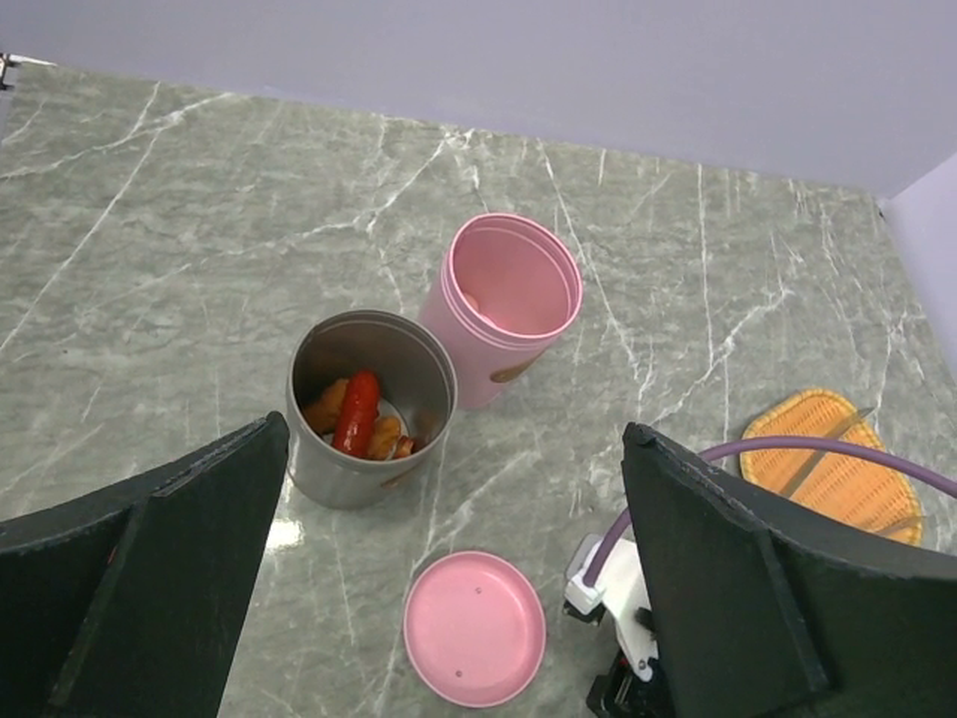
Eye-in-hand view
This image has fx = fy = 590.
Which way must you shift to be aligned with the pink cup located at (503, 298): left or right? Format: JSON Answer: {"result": "right"}
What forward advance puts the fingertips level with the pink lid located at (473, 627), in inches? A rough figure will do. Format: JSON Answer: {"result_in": 2}
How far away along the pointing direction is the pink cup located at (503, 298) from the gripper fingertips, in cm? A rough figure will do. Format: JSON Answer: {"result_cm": 30}
